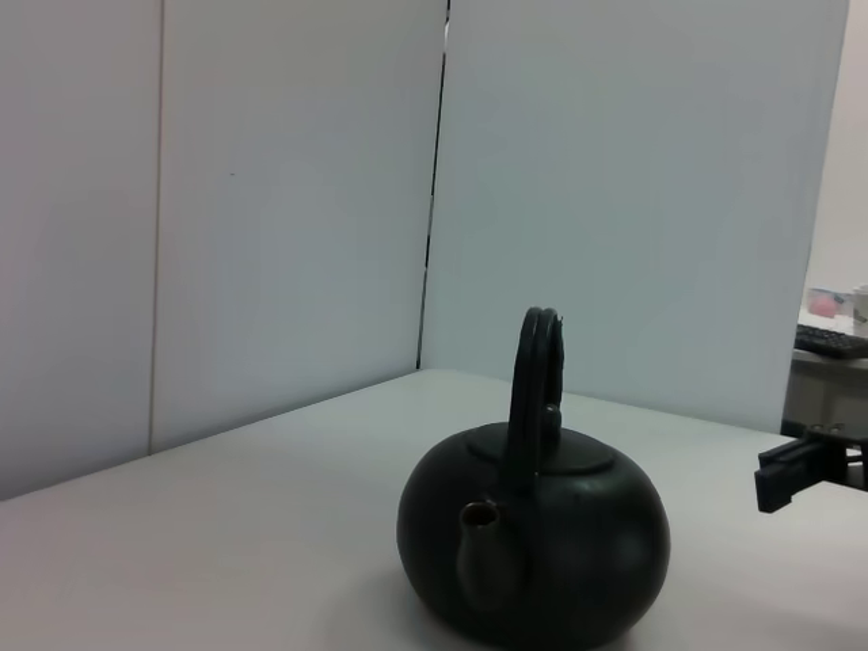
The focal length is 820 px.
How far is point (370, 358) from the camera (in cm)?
89.0
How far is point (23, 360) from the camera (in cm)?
52.2
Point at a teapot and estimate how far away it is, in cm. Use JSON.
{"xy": [536, 549], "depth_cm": 34.8}
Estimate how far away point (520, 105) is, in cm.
89.6
